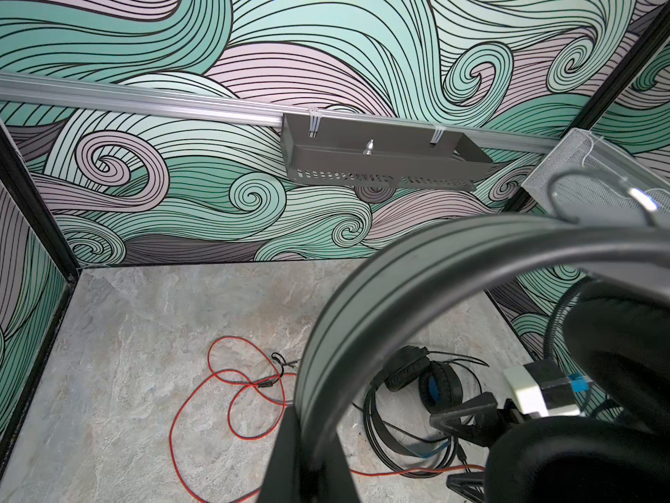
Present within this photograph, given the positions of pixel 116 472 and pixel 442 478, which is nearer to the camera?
pixel 116 472

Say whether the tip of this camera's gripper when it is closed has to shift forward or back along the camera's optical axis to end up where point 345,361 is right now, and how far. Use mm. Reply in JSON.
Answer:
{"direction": "back", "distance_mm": 22}

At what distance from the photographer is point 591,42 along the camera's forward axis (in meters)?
0.64

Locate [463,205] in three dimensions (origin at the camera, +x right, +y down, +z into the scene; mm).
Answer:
(377, -126, 894)

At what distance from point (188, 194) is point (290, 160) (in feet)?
0.98

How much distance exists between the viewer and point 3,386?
43.4 centimetres

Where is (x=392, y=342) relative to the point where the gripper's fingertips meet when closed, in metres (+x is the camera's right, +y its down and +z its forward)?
(0.025, -0.033, -0.025)

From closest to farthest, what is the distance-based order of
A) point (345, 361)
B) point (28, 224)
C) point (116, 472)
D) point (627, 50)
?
point (345, 361), point (116, 472), point (28, 224), point (627, 50)

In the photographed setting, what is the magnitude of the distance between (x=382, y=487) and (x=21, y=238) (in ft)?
2.71

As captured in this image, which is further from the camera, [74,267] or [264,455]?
[74,267]

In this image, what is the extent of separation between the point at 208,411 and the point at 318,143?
53.3 cm

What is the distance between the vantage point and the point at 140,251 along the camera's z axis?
674mm

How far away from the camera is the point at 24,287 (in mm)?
492

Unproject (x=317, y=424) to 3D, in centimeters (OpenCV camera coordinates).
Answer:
(-0.5, 4.1, 7.0)

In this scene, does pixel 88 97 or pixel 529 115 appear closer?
pixel 88 97

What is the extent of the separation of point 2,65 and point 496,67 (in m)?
0.86

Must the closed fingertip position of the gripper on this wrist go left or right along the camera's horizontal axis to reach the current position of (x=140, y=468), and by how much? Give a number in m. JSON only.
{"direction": "left", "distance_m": 0.312}

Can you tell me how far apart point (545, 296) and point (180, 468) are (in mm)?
959

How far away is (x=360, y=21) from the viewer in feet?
1.62

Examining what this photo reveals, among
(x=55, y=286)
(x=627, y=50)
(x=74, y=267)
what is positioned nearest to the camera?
(x=55, y=286)

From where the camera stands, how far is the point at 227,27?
0.44 meters

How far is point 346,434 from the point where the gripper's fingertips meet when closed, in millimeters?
541

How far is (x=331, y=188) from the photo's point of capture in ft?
2.36

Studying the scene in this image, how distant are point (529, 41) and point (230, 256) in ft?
2.60

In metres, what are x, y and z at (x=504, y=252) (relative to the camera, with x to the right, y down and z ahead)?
(0.037, 0.000, 0.067)

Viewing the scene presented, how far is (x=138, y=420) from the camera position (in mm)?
464

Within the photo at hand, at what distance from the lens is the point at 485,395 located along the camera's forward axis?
0.37 metres
